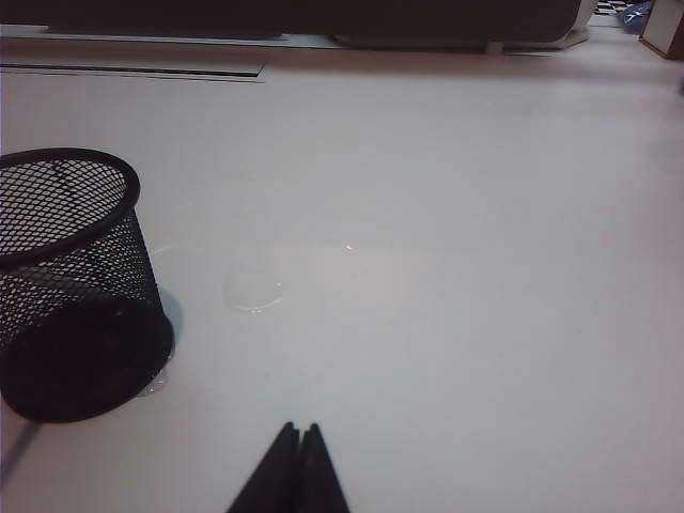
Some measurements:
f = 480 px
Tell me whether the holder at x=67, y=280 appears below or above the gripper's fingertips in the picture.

above

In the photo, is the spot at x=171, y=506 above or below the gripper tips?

below

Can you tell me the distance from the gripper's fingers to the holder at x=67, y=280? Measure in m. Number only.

0.151

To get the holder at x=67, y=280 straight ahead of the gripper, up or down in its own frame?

down

